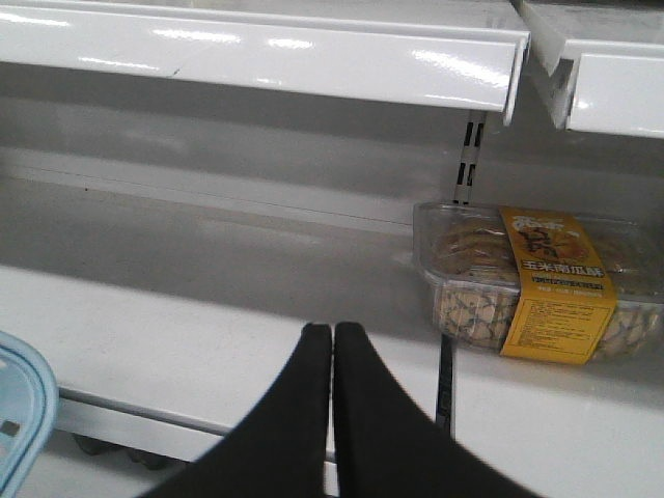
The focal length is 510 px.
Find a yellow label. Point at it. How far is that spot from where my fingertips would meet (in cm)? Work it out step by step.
Where the fingertips would meet: pixel (333, 360), depth ≈ 12.0 cm
Yellow label: pixel (565, 306), depth ≈ 42.3 cm
Forward = object depth - fingertip depth = 42.3 - 12.0 = 30.3 cm
Right of the fingertips ≈ 19.0 cm
Down from the fingertips ≈ 3.0 cm
Distance = sqrt(forward^2 + right^2 + down^2) = sqrt(30.3^2 + 19.0^2 + 3.0^2) = 35.9 cm
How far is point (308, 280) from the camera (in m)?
0.566
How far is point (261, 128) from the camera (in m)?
0.643
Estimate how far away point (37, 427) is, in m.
0.296
